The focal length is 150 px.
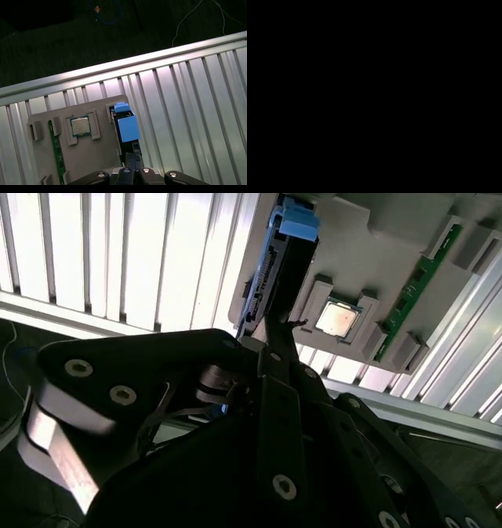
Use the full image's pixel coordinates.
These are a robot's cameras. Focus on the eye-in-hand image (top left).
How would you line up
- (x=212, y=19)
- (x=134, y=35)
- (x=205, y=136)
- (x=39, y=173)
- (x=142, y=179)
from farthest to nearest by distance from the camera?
(x=212, y=19) > (x=134, y=35) > (x=205, y=136) > (x=39, y=173) > (x=142, y=179)

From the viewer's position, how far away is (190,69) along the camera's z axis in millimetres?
344

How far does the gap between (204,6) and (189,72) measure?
1264mm

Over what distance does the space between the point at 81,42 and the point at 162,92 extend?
0.969 m

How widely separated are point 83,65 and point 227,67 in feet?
3.111

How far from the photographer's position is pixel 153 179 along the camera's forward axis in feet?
0.317

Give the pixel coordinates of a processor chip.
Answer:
(80, 126)

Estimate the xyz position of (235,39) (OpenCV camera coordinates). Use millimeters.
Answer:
(266, -130, 357)

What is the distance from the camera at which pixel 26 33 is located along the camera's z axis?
43.52 inches

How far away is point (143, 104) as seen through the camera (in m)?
0.330

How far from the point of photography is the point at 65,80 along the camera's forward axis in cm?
32.3

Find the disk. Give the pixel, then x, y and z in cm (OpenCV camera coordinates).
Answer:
(127,128), at (0.4, 3.8, 16.7)

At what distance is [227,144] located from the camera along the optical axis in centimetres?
33.8

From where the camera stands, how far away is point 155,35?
119.4 cm

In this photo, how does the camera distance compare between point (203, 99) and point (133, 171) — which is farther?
point (203, 99)

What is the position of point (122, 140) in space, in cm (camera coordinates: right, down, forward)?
(-0.1, 5.0, 16.6)

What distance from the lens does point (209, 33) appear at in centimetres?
124.8

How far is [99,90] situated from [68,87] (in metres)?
0.065

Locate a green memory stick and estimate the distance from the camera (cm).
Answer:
(55,154), 28.0 cm

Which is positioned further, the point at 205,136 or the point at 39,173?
the point at 205,136
